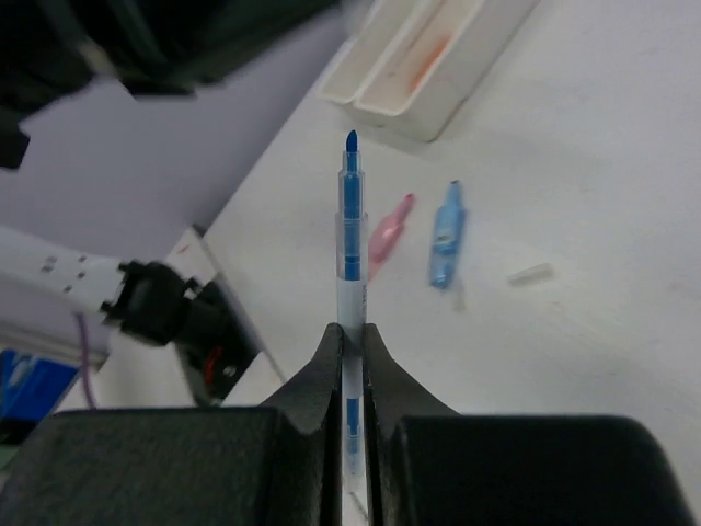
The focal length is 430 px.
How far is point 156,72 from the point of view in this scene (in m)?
0.156

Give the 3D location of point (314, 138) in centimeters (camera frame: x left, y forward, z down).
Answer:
(6.7, 65.5, -19.9)

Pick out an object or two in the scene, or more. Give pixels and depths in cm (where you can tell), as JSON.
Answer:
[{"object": "small clear cap", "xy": [531, 275]}, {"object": "blue pen", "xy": [351, 219], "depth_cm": 12.8}]

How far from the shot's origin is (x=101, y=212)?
702mm

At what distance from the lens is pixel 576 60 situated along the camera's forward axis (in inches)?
15.65

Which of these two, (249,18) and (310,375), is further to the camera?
(249,18)

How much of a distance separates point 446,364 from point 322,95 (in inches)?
15.37

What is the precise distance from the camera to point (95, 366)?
0.776 metres

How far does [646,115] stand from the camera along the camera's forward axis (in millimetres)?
331

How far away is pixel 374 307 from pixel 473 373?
0.420 feet

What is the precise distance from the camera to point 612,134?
1.123 ft

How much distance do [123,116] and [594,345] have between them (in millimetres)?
701

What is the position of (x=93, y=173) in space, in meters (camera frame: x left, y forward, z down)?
(0.419, 0.672, -0.151)

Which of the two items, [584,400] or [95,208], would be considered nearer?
[584,400]

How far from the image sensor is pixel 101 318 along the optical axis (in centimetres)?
46.6

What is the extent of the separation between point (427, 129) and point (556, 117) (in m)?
0.130

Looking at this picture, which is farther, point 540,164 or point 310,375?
point 540,164

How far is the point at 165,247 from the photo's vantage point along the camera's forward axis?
78.2 cm
